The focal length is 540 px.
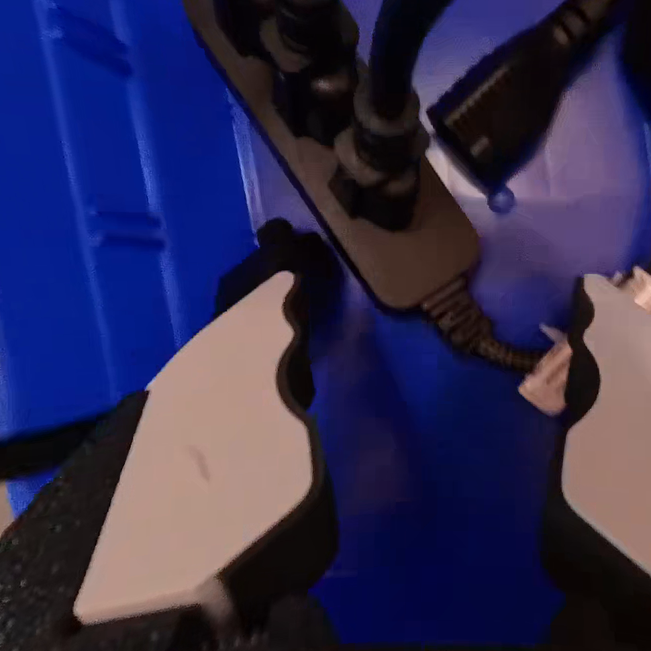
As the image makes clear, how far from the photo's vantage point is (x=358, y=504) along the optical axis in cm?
20.6

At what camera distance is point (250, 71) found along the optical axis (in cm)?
17.3

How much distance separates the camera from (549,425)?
18.4 centimetres

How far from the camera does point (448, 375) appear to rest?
0.633ft

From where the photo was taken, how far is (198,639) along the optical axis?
66 mm

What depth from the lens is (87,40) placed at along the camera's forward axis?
149 millimetres

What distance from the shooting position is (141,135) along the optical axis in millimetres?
162

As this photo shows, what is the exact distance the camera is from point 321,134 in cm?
16.3

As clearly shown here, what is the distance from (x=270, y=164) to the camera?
204 millimetres
